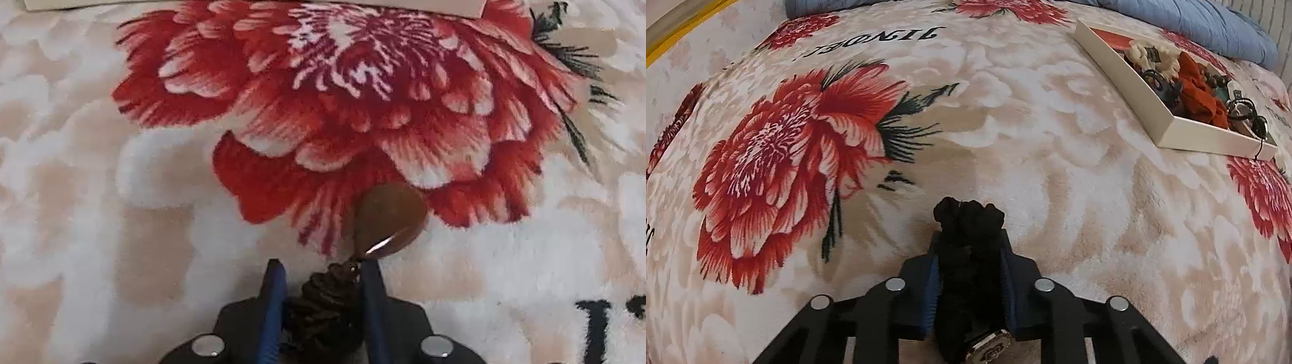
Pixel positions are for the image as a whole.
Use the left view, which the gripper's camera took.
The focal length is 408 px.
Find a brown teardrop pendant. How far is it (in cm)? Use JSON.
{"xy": [389, 218], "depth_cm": 14.2}
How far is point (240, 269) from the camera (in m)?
0.132
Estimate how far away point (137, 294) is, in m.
0.123
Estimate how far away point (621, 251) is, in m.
0.139
